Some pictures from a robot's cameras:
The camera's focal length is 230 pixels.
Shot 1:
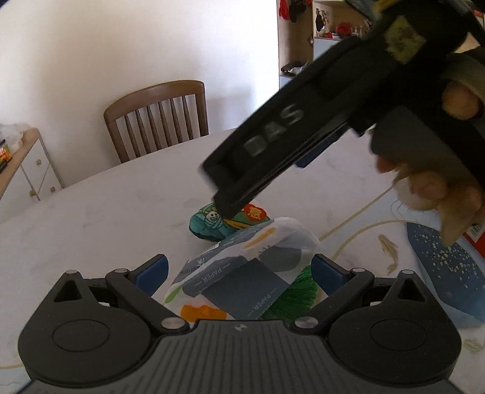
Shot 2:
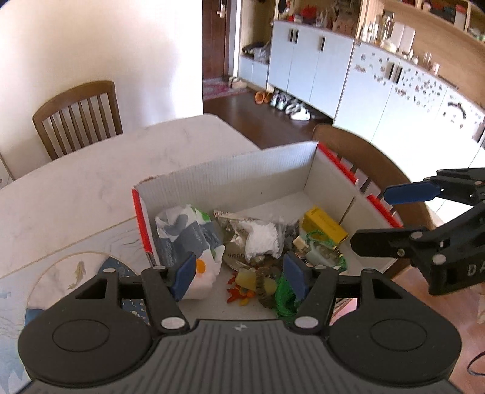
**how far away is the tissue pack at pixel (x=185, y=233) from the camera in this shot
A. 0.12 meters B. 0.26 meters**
B

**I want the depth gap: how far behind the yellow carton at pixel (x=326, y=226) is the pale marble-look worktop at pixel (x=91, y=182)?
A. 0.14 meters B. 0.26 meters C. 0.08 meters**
C

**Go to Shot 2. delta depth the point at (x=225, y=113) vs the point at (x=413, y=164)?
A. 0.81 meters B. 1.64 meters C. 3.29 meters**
A

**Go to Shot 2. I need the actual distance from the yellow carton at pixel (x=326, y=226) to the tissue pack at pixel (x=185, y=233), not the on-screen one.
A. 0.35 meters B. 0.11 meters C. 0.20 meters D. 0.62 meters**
C

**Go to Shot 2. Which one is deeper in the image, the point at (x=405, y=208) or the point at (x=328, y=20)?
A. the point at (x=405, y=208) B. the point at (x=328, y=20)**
B

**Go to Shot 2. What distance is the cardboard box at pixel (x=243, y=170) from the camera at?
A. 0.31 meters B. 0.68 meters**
A

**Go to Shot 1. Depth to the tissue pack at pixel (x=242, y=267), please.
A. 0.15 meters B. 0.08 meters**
A

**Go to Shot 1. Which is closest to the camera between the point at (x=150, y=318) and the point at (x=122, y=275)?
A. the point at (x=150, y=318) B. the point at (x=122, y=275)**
A

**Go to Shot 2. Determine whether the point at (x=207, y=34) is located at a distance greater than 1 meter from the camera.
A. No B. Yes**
B

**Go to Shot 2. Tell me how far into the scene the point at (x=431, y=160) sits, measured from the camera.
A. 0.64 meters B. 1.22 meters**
B

